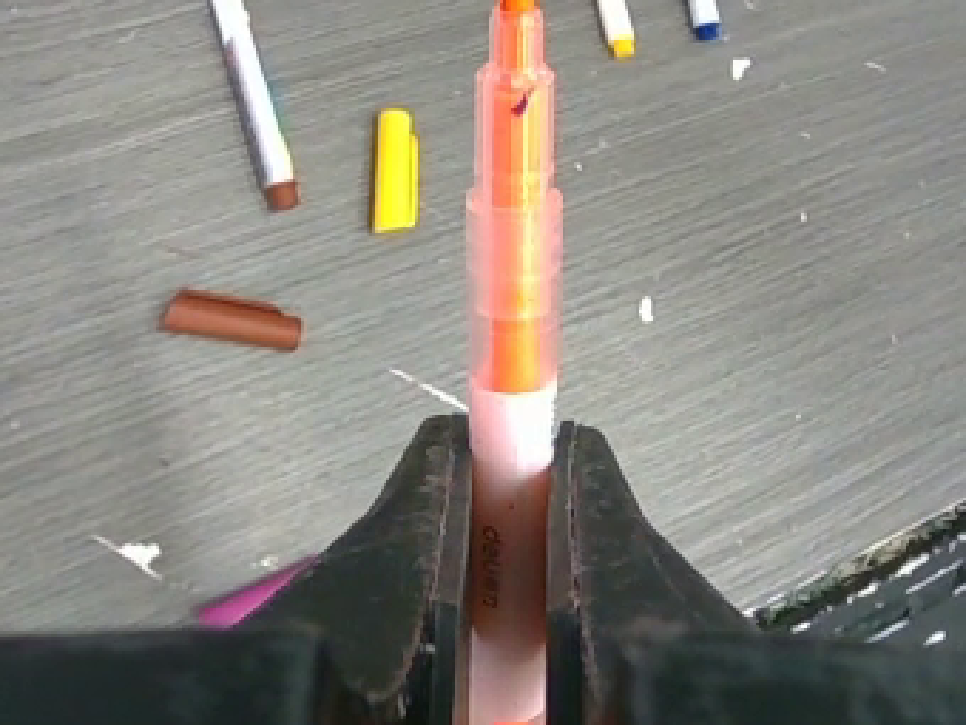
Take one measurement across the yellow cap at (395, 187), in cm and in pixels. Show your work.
Physical size ≈ 4.2 cm
Edges: (394, 232), (399, 110)
Size in the image = √((399 − 394)² + (232 − 110)²) = 122 px
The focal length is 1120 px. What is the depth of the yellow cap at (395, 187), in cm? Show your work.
Depth = focal length × physical size / size in the image = 1120 × 4.2 / 122 = 38.6 cm
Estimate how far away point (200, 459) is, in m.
0.344
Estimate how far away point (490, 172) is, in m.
0.114
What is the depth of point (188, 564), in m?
0.338
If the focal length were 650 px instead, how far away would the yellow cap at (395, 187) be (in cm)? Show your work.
Depth = focal length × physical size / size in the image = 650 × 4.2 / 122 = 22.4 cm
